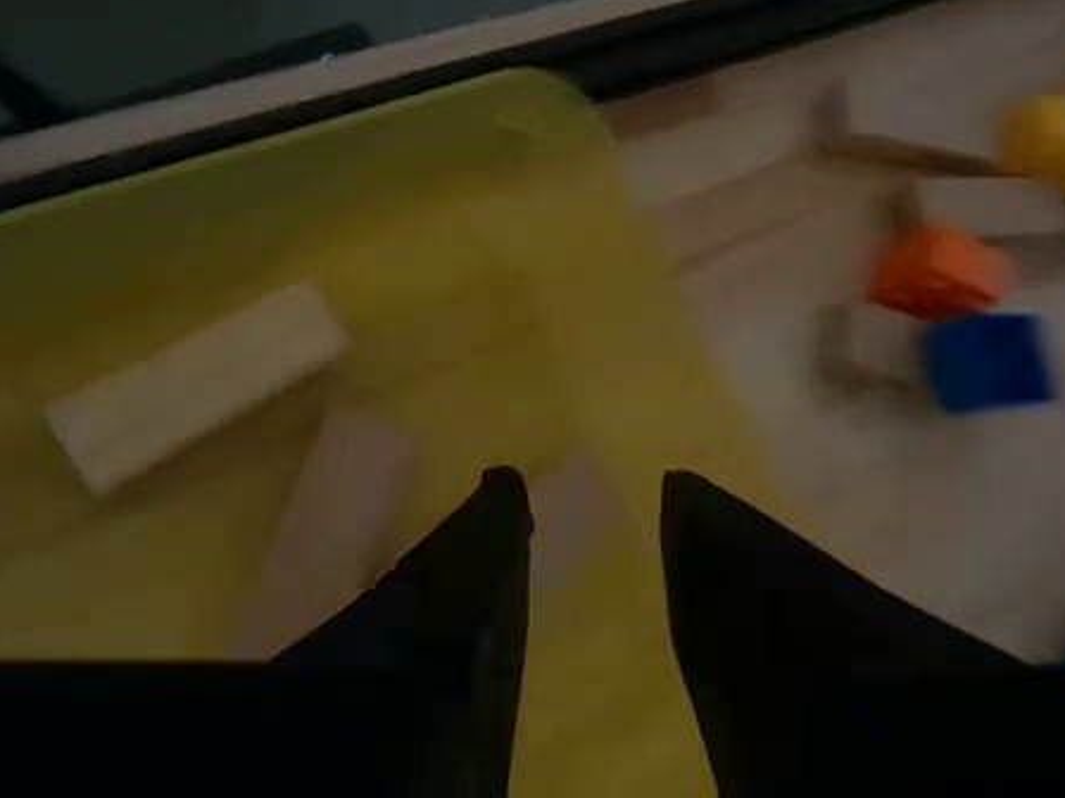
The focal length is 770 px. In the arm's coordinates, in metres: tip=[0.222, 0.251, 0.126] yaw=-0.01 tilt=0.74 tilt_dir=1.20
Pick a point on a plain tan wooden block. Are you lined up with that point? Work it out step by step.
Plain tan wooden block: pixel (143, 409)
Spot straight below the gripper: (440, 576)
Offset right in the picture ≈ -0.080 m
Offset up in the picture ≈ 0.037 m
Picture right, in the arm's axes = (cos(yaw), sin(yaw)) = (cos(-0.01), sin(-0.01)) = (1.000, -0.010)
Picture up, in the arm's axes = (-sin(yaw), cos(yaw)) = (0.010, 1.000)
Move = offset right × picture right + offset up × picture up = -0.080 × (1.000, -0.010) + 0.037 × (0.010, 1.000) = (-0.080, 0.038) m
Goal = tip + move = (0.222, 0.251) + (-0.080, 0.038) = (0.142, 0.289) m
Length of the move = √((-0.080)² + 0.038²) = 0.089 m
Lined up (within 0.02 m)? 0.089 ≥ 0.02, so no
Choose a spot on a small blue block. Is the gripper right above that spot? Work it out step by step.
Small blue block: pixel (985, 357)
Spot straight below the gripper: (440, 576)
Offset right in the picture ≈ 0.168 m
Offset up in the picture ≈ 0.071 m
Picture right, in the arm's axes = (cos(yaw), sin(yaw)) = (cos(-0.01), sin(-0.01)) = (1.000, -0.010)
Picture up, in the arm's axes = (-sin(yaw), cos(yaw)) = (0.010, 1.000)
Move = offset right × picture right + offset up × picture up = 0.168 × (1.000, -0.010) + 0.071 × (0.010, 1.000) = (0.169, 0.069) m
Goal = tip + move = (0.222, 0.251) + (0.169, 0.069) = (0.391, 0.320) m
Length of the move = √(0.169² + 0.069²) = 0.183 m
Lined up (within 0.02 m)? 0.183 ≥ 0.02, so no
